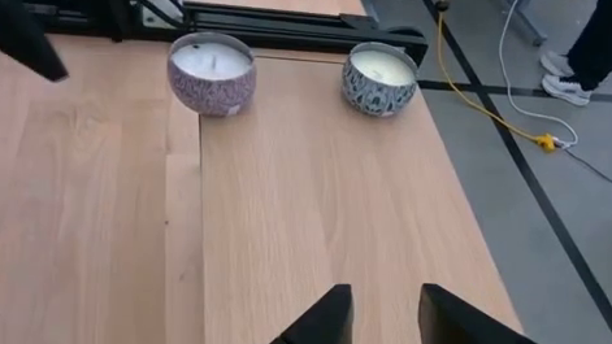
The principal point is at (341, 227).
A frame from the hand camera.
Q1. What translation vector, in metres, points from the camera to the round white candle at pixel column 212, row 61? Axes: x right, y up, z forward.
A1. [-0.095, 0.120, 0.300]

